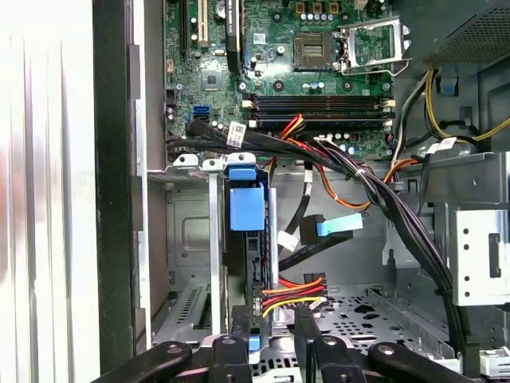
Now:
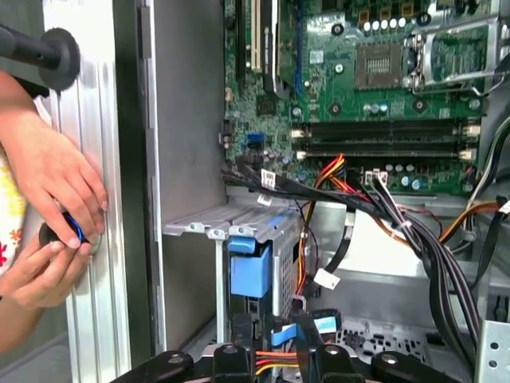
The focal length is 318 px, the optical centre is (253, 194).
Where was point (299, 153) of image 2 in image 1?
[251, 122]
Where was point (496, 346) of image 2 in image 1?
[466, 232]
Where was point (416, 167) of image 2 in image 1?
[350, 135]
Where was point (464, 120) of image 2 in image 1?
[382, 96]
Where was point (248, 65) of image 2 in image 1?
[194, 37]
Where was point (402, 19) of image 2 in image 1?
[330, 15]
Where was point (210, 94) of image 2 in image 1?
[156, 59]
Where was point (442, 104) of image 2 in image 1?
[363, 85]
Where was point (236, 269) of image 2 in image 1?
[235, 201]
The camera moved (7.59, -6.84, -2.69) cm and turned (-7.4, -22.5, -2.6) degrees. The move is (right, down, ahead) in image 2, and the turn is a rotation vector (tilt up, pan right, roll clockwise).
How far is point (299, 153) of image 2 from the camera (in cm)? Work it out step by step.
Match in image 1: (251, 122)
Lens distortion: small
With the camera's turn undone = (251, 122) rotated by (7.4, 22.5, 2.6) degrees = (390, 72)
Disparity in x = 390 − 299 = 91 px
Pixels from centre = 390 − 253 = 137 px
Depth = (focal length × move right − pixels from centre × move ahead) / disparity = (318 × 7.59 − 137 × (-2.69)) / 91 = (2413.62 − (-368.53)) / 91 = 2782.15 / 91 = 30.6 cm
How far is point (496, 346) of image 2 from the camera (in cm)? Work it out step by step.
Match in image 1: (466, 232)
Lens distortion: small
With the camera's turn undone = (466, 232) rotated by (7.4, 22.5, 2.6) degrees = (722, 216)
Disparity in x = 722 − 496 = 226 px
Pixels from centre = 722 − 253 = 469 px
Depth = (focal length × move right − pixels from centre × move ahead) / disparity = (318 × 7.59 − 469 × (-2.69)) / 226 = (2413.62 − (-1261.61)) / 226 = 3675.23 / 226 = 16.3 cm
